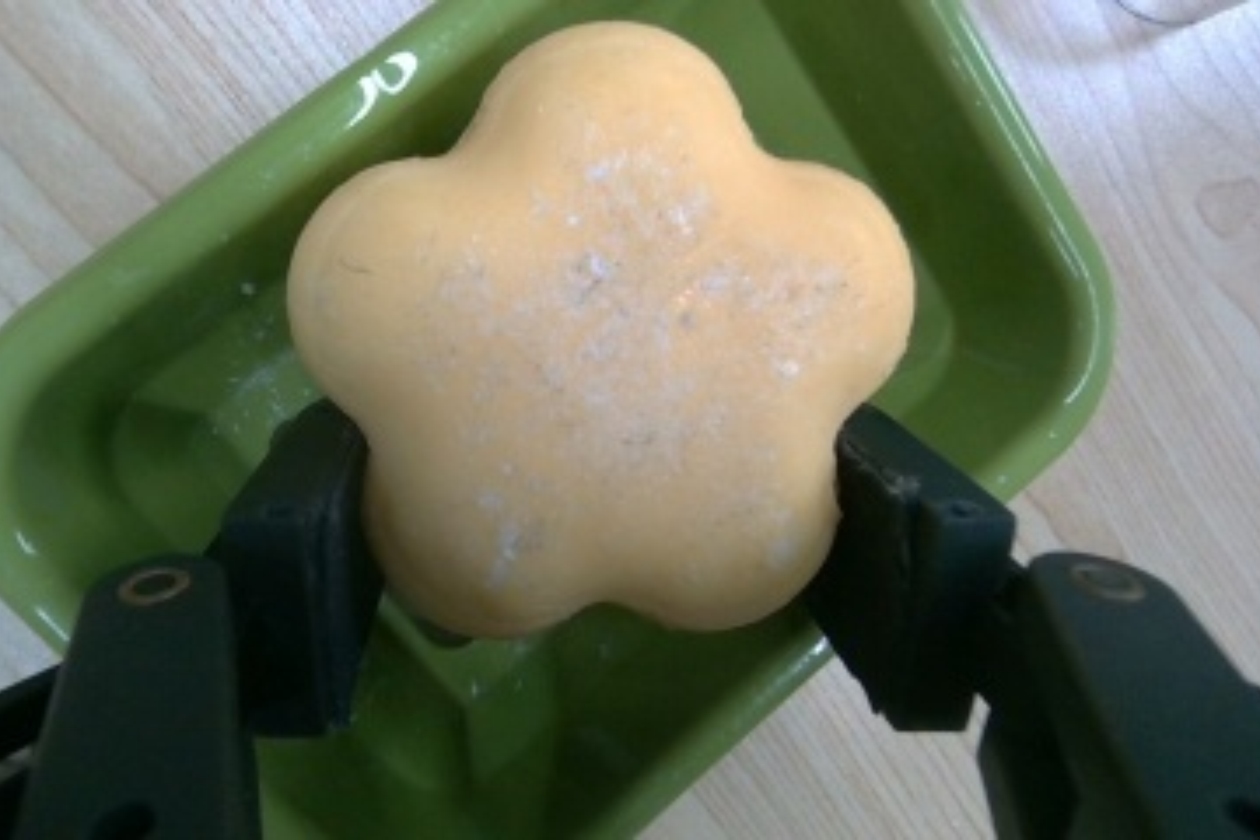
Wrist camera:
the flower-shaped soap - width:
4.9 centimetres
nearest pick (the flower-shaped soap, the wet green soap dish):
the flower-shaped soap
